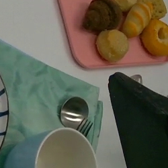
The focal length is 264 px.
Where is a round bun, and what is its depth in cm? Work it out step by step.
Location: (112, 45)
Edge pixels: (97, 35), (125, 54)
Size in pixels = sqrt((125 - 97)^2 + (54 - 35)^2) = 34 px
Real size: about 6.2 cm
Depth = focal length * real size / size in pixels = 264 * 6.2 / 34 = 48.1 cm
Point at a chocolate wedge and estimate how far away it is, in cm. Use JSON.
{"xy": [102, 15], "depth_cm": 49.9}
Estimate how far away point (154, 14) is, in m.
0.62
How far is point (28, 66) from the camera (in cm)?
40.5
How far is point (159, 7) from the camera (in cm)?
62.9
